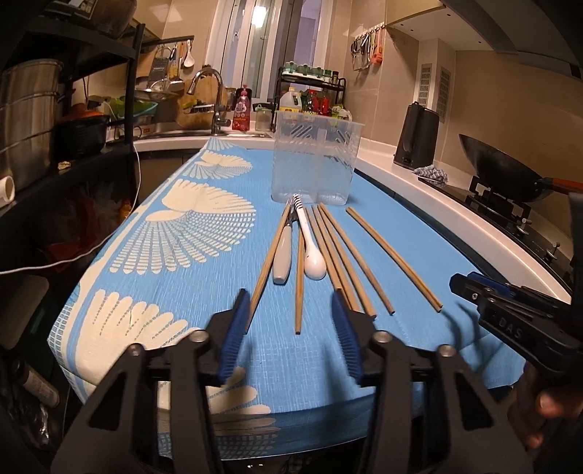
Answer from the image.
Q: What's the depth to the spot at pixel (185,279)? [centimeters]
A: 18.4
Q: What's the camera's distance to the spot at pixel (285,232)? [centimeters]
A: 26.5
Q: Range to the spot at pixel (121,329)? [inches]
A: 4.7
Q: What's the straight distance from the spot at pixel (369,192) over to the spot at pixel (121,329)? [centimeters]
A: 52.2
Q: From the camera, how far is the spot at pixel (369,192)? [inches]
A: 19.8
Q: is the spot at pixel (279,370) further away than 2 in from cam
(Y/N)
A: Y
